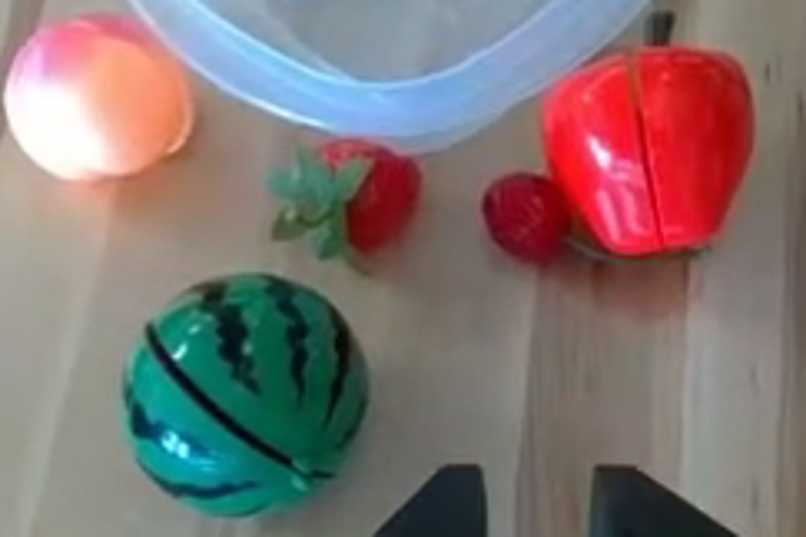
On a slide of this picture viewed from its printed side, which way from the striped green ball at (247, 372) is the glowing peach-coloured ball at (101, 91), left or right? left
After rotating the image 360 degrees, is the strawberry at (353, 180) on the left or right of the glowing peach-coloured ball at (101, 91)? right
